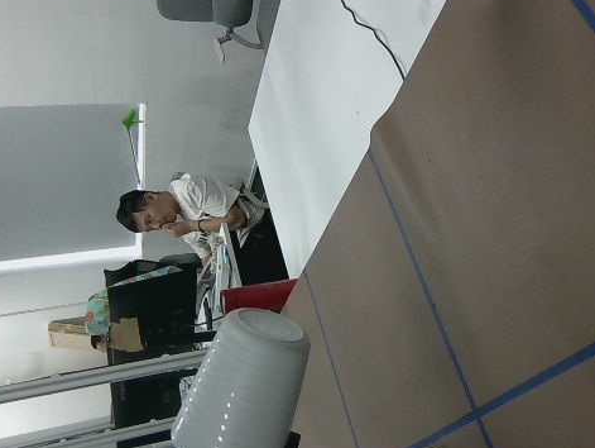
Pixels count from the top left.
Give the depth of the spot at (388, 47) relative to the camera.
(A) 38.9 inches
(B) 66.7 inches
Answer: (A) 38.9 inches
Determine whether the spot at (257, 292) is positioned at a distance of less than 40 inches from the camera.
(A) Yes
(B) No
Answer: (B) No
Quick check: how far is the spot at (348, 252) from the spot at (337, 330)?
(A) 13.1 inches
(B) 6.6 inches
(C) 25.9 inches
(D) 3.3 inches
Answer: (B) 6.6 inches
